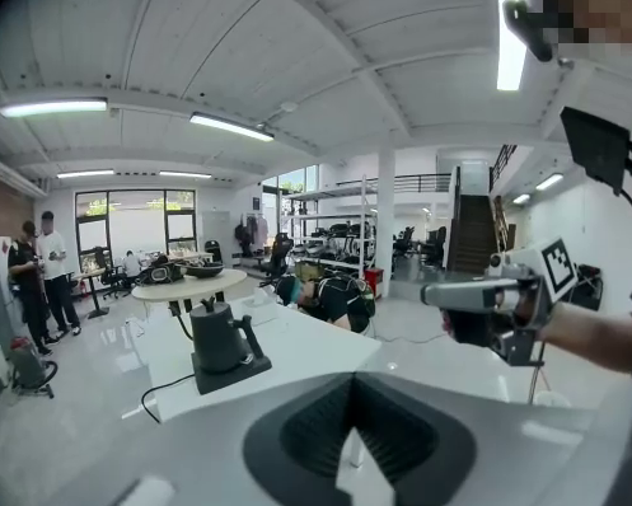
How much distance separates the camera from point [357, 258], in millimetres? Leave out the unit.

3083

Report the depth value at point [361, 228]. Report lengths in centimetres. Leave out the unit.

279.9

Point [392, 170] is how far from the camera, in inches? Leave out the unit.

118.7

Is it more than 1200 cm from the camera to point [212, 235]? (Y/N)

N.

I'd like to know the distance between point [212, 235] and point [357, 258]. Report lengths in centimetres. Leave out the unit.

448.8

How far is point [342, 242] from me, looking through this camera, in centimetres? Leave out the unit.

341.9

